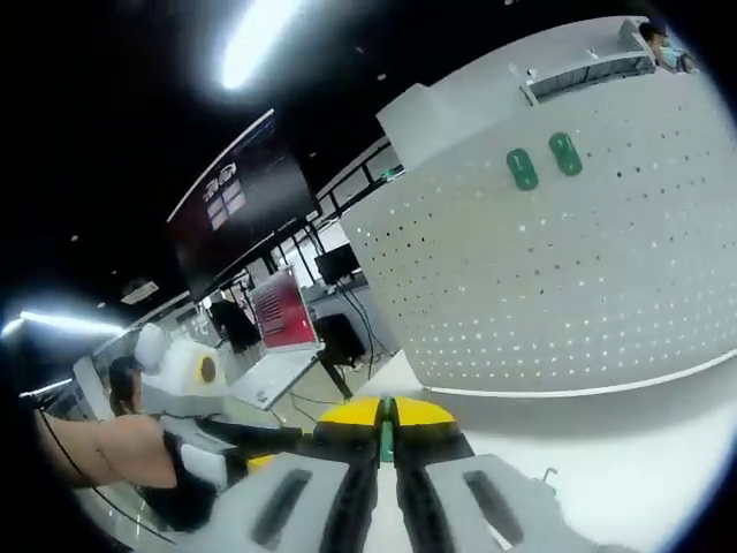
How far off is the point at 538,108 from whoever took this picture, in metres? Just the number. 0.157
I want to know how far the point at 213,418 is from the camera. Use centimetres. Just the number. 14.9
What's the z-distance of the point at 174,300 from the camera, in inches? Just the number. 164.1
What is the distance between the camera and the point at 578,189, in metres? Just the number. 0.170
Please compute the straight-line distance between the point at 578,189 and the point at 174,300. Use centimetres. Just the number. 654.1
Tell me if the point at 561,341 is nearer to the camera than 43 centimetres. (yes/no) Yes
